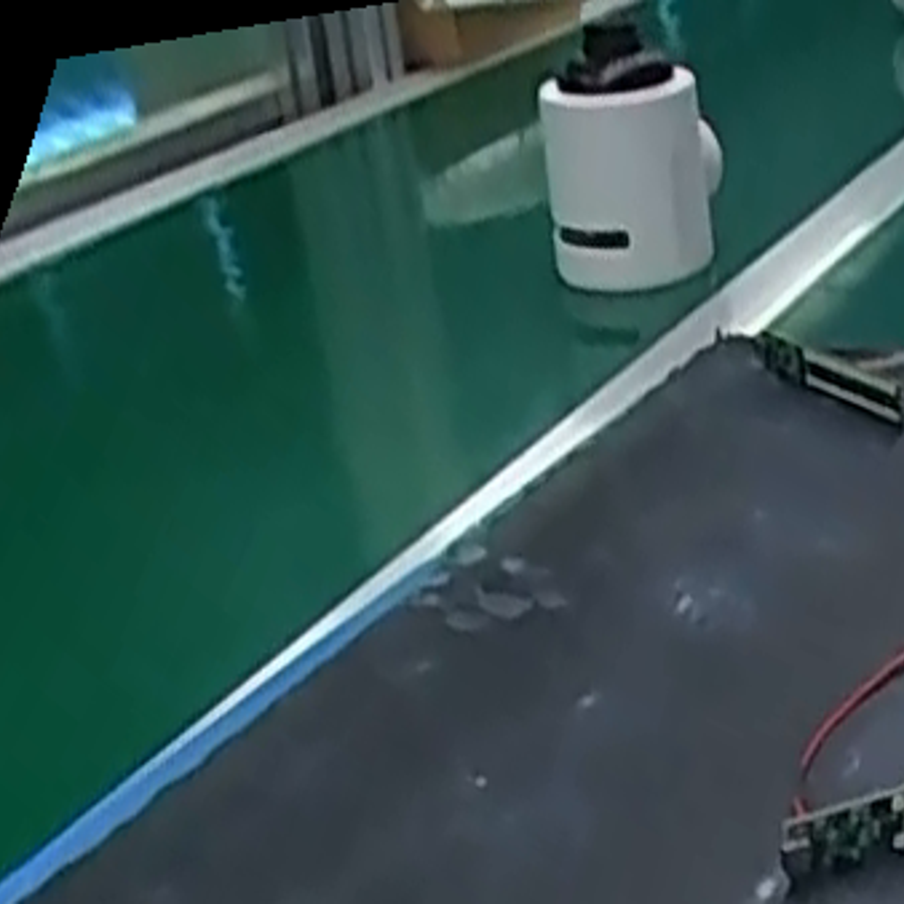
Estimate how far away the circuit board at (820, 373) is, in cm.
64.2
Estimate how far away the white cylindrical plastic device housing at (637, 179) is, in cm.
77.7
